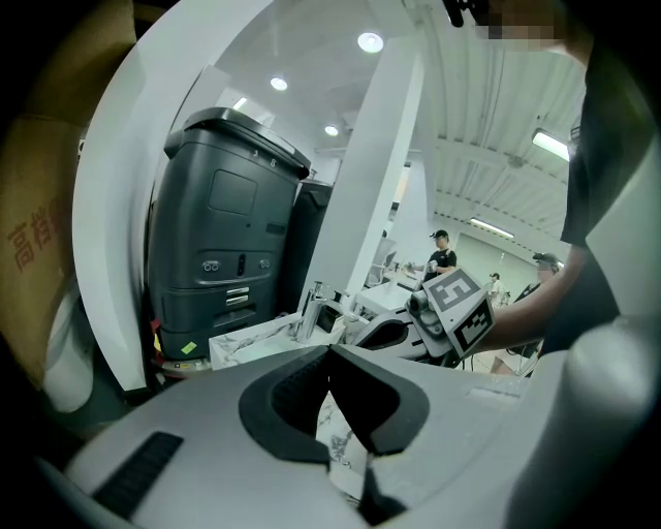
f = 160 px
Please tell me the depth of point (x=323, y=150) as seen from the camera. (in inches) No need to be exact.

Roughly 181 inches from the viewpoint.

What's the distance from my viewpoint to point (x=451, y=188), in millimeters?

The camera is 2701 millimeters from point (x=451, y=188).

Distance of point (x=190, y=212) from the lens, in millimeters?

It's 356 millimeters away.

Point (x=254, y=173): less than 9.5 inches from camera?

no

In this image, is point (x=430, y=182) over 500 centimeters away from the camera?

no

